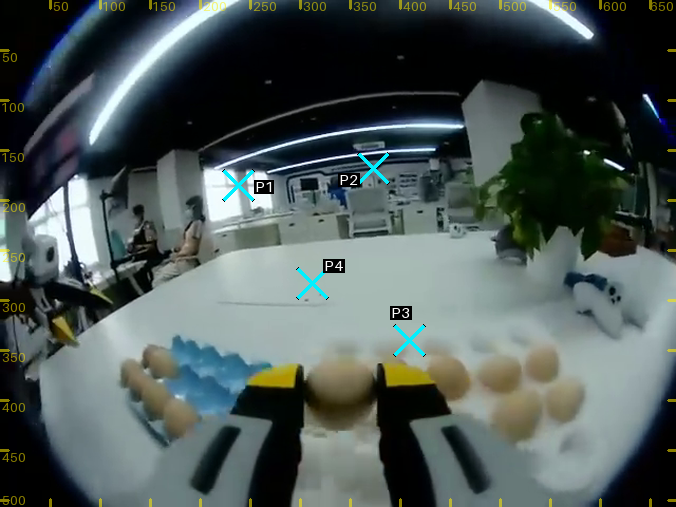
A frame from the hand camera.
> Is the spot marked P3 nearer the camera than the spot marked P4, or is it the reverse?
The spot marked P3
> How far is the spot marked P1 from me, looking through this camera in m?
Around 5.37 m
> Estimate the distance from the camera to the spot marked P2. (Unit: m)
Around 5.55 m
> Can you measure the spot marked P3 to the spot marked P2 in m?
Around 5.94 m
